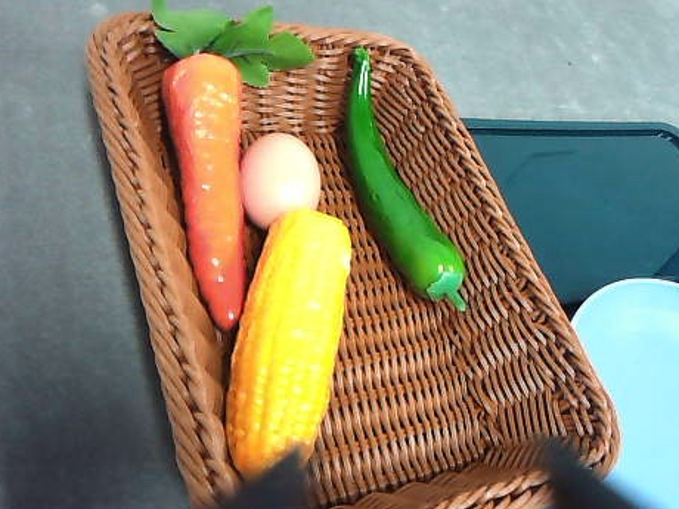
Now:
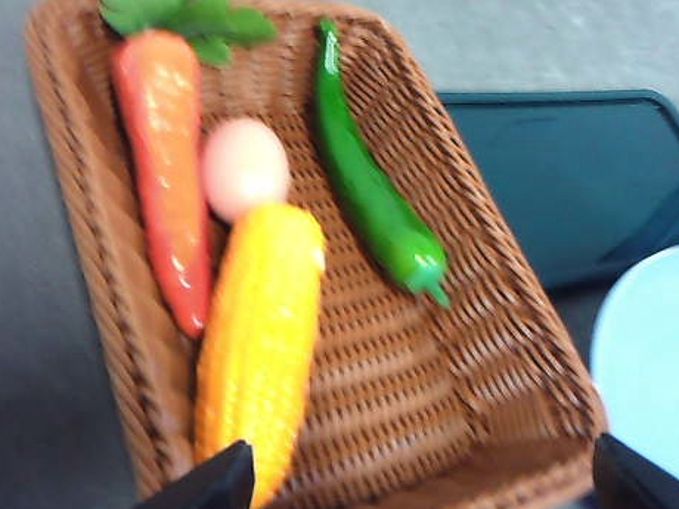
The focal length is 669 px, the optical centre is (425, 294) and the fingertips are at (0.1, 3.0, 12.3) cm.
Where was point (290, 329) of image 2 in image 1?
[318, 321]
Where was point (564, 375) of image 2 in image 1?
[576, 378]
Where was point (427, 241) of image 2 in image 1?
[447, 251]
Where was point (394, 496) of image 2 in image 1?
[411, 486]
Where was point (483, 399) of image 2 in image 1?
[496, 400]
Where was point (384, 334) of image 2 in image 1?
[404, 337]
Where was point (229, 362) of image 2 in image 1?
[260, 349]
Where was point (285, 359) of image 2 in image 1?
[313, 347]
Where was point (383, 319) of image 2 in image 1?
[403, 323]
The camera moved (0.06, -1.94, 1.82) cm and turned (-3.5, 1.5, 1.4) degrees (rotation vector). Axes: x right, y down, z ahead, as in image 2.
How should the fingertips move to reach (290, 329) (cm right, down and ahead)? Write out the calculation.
Match in image 1: (318, 321)
Lens distortion: small
With the camera's turn undone = (318, 321) rotated by (3.5, -1.5, -1.4) degrees = (300, 283)
Shift in y = 283 − 329 = -46 px
Pixels from centre = 283 − 294 = -11 px
Depth = (focal length × move down − pixels from centre × move ahead) / shift = (669 × (-1.94) − (-11) × 1.82) / (-46) = (-1297.86 − (-20.02)) / (-46) = -1277.84 / (-46) = 27.8 cm
Right of the camera = (x − centre x) × depth / focal length = (290 − 425) × 27.8 / 669 = -5.6 cm
Down from the camera = (y − centre y) × depth / focal length = (329 − 294) × 27.8 / 669 = 1.5 cm
From the fingertips = (right, down, depth) − fingertips = (-5.6, 1.5, 27.8) − (0.1, 3.0, 12.3) = (-5.7, -1.5, 15.5) cm
Would closing now pinch that exact spot? no
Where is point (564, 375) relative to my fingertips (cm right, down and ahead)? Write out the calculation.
Match in image 1: (576, 378)
Lens distortion: small
With the camera's turn undone = (576, 378) rotated by (3.5, -1.5, -1.4) degrees = (558, 333)
Shift in y = 333 − 375 = -42 px
Pixels from centre = 333 − 294 = 39 px
Depth = (focal length × move down − pixels from centre × move ahead) / shift = (669 × (-1.94) − 39 × 1.82) / (-42) = (-1297.86 − 70.98) / (-42) = -1368.84 / (-42) = 32.6 cm
Right of the camera = (x − centre x) × depth / focal length = (564 − 425) × 32.6 / 669 = 6.8 cm
Down from the camera = (y − centre y) × depth / focal length = (375 − 294) × 32.6 / 669 = 3.9 cm
From the fingertips = (right, down, depth) − fingertips = (6.8, 3.9, 32.6) − (0.1, 3.0, 12.3) = (6.7, 0.9, 20.3) cm
Would closing now pinch that exact spot? no
